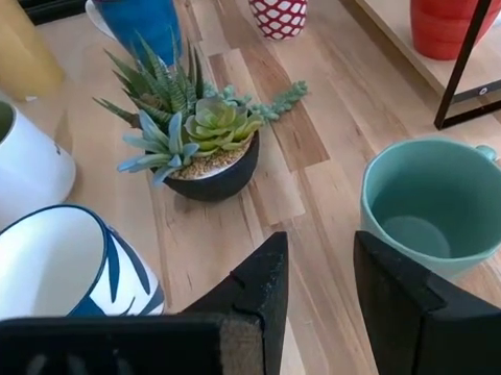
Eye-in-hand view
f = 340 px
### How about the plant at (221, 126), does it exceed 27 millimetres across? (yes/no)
yes

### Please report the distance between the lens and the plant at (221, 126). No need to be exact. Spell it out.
two hundred seventy-nine millimetres

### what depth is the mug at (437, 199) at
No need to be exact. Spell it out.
two hundred sixty millimetres

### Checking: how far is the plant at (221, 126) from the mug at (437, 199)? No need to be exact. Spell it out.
one hundred eighty-one millimetres

